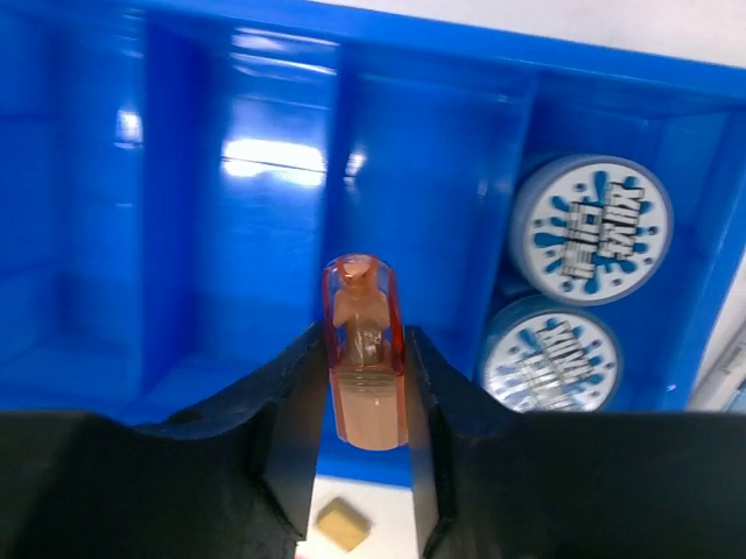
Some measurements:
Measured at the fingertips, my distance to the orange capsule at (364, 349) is 1.3 centimetres.
